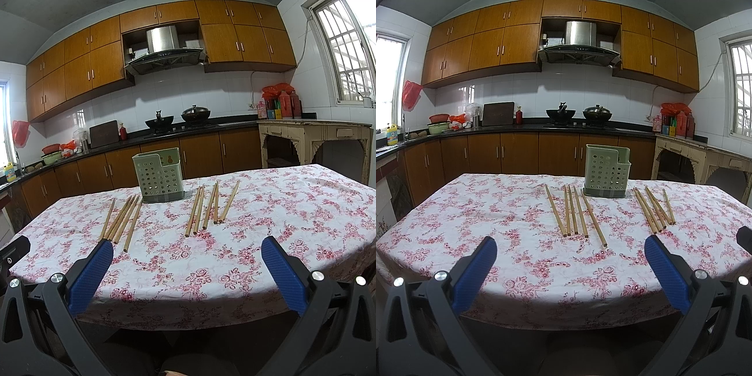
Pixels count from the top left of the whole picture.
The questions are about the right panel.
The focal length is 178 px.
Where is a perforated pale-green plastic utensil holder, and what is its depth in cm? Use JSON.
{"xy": [607, 175], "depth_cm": 49.9}
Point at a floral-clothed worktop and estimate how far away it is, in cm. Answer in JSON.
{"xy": [514, 231], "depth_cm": 34.0}
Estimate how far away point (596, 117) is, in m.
1.755
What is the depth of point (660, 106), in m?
2.030
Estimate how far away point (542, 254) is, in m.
0.287
